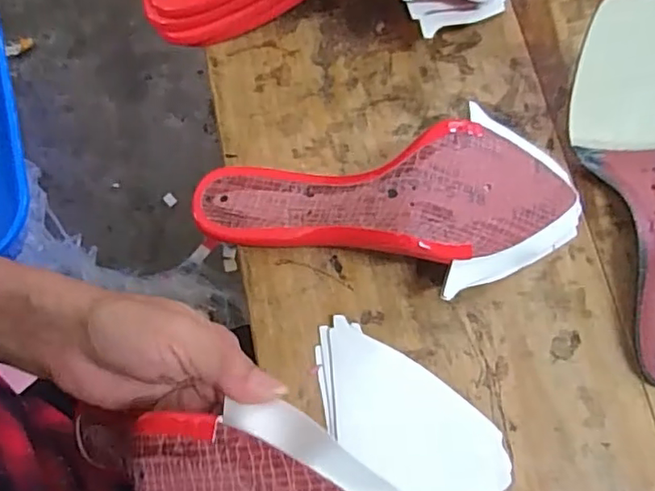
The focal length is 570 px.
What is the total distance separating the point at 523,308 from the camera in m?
0.387

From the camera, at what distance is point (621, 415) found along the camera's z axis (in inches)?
14.35

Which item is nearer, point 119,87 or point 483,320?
point 483,320

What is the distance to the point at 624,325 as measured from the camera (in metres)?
0.388

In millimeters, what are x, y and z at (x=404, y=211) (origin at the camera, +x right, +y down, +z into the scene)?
(44, -18, 341)

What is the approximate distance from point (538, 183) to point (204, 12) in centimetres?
26.0

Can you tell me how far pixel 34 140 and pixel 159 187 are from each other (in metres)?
0.277

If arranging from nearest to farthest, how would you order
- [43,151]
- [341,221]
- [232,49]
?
[341,221] → [232,49] → [43,151]

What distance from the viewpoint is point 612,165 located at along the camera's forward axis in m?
0.416

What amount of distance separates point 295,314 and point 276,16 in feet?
0.753

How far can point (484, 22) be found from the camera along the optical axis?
0.465 meters

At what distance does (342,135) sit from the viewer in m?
0.427

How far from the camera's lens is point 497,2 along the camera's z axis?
18.67 inches

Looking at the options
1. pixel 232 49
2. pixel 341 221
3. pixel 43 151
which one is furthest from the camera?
pixel 43 151

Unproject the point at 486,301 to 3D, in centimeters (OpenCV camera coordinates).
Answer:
(10.6, 4.0, 38.8)

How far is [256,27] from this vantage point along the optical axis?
1.470 ft

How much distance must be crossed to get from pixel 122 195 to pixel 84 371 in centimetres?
93.9

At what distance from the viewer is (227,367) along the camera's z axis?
259mm

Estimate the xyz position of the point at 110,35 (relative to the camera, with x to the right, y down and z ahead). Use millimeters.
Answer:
(-470, -444, 1252)

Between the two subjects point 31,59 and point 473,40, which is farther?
point 31,59

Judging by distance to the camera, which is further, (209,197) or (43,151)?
(43,151)

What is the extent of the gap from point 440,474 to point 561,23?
35.3 centimetres

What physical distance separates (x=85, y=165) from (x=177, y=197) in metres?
0.210
